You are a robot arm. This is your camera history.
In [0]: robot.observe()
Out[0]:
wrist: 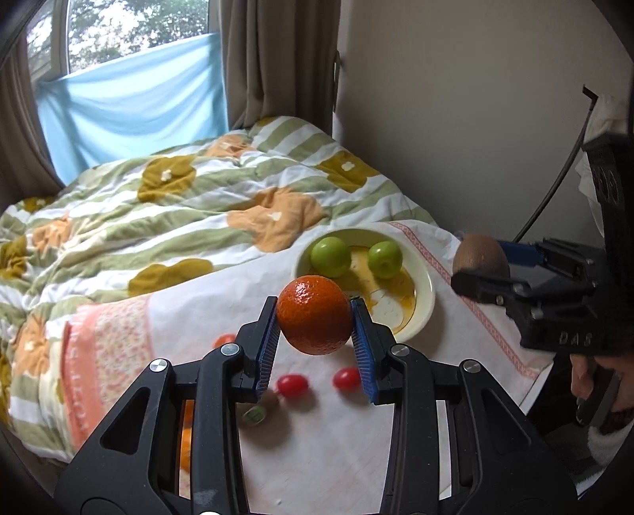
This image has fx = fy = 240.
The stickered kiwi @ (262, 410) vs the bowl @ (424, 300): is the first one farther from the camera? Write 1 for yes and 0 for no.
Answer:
0
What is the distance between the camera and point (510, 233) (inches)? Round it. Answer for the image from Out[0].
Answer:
About 25 in from the camera.
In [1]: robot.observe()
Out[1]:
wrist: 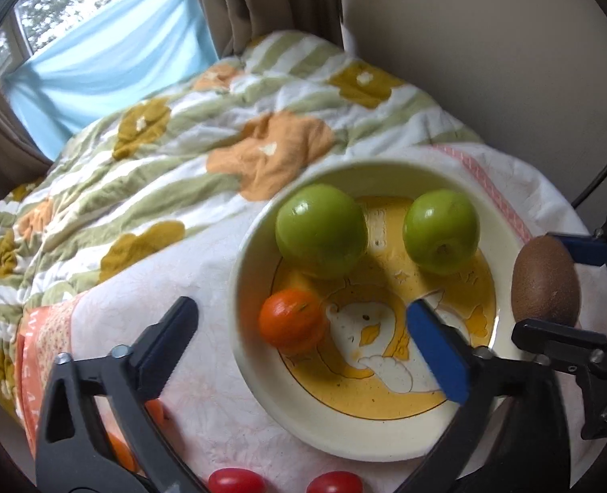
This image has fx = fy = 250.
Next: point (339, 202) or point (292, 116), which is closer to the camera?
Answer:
Point (339, 202) is closer to the camera.
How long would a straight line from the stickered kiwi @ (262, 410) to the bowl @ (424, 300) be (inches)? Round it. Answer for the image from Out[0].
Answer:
I'd say 10 in.
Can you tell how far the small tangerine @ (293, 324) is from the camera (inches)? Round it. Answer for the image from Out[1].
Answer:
Roughly 5 in.
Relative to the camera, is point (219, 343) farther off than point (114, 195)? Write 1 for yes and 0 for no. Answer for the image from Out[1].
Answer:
0
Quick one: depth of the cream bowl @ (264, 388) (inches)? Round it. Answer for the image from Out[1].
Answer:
Estimated at 4 in.
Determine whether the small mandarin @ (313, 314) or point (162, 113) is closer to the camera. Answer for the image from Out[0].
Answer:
The small mandarin @ (313, 314) is in front.
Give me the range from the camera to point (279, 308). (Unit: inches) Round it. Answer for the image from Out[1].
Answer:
The camera is 5 in from point (279, 308).
